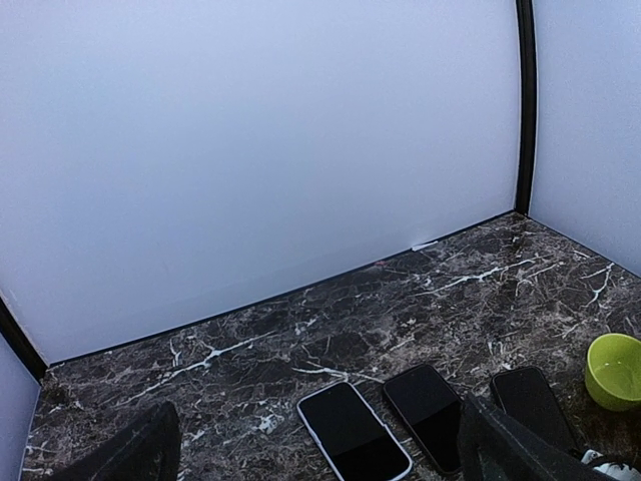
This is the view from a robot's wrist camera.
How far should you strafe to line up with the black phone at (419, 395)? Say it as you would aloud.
Right thirteen centimetres
